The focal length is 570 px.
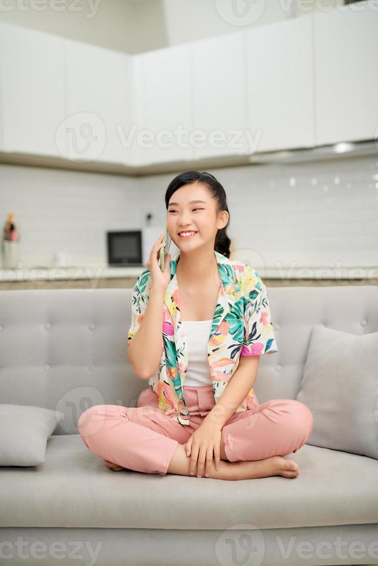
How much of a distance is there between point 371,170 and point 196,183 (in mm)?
2442

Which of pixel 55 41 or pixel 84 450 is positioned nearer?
pixel 84 450

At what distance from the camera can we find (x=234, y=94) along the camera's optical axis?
3.92 metres

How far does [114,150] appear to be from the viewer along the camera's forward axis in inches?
169

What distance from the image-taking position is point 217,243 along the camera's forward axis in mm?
1887

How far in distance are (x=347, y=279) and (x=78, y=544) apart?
2.12 m

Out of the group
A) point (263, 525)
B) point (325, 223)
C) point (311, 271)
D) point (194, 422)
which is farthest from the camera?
point (325, 223)

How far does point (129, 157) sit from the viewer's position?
4418mm

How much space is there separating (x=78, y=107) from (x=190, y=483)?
3.22 m

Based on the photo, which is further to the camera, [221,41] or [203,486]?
[221,41]

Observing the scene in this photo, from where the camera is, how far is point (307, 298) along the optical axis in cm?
193

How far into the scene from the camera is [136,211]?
16.4 ft

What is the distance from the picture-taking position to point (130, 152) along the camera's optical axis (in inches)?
174

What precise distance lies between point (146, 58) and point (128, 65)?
0.15 m

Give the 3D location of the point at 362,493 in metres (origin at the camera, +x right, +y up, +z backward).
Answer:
(0.41, -0.50, -1.36)

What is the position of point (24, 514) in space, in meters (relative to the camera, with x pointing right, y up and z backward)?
(-0.40, -0.57, -1.40)

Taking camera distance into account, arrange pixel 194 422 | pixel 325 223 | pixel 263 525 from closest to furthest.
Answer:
pixel 263 525
pixel 194 422
pixel 325 223

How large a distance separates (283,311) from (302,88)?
220 centimetres

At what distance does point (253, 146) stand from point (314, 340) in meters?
2.30

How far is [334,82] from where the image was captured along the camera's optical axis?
3.52 m

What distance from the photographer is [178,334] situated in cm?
165

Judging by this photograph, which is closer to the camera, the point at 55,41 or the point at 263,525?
the point at 263,525

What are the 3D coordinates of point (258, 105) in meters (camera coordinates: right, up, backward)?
(0.46, 1.19, -3.82)
